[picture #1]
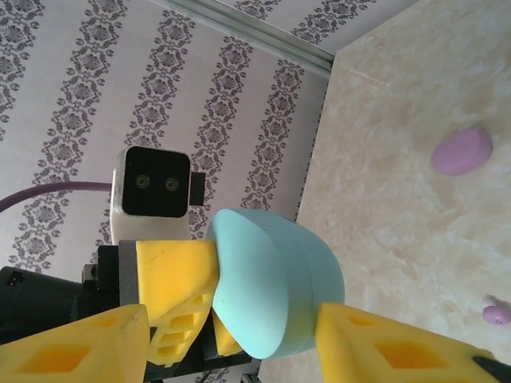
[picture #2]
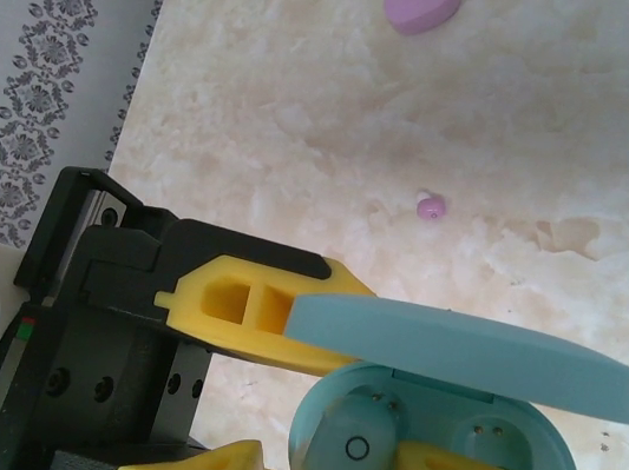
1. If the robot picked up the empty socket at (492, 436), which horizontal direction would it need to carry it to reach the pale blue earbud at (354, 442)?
Left.
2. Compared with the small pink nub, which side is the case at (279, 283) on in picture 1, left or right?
Left.
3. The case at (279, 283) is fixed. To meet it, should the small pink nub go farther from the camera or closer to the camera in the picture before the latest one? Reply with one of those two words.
Closer.
